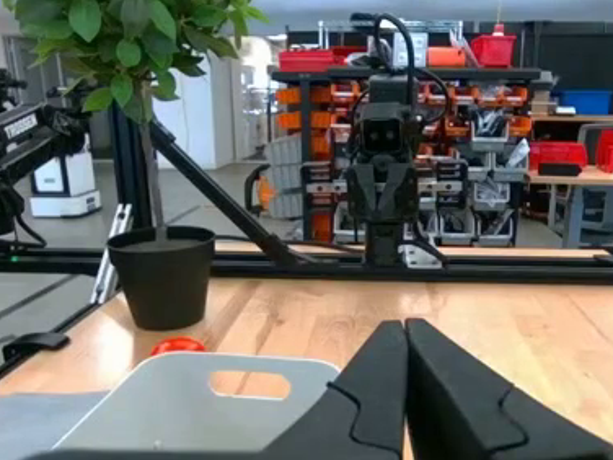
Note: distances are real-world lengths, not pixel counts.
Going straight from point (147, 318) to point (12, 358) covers 0.14 metres.
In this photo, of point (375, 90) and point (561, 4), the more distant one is point (561, 4).
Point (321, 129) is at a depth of 2.88 metres.
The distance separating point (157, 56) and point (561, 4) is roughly 5.28 metres.
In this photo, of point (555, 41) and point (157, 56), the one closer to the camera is point (157, 56).
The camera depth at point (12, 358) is 0.58 metres.
